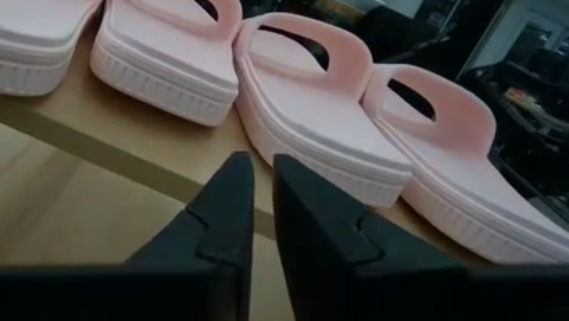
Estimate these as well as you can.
- Please estimate how far the wide strap at (350, 60) lies ahead of the gripper tips along its pointing axis. No need to be exact.
- 224mm
- I need to center on the wide strap at (350, 60). Shift left or right?
- right
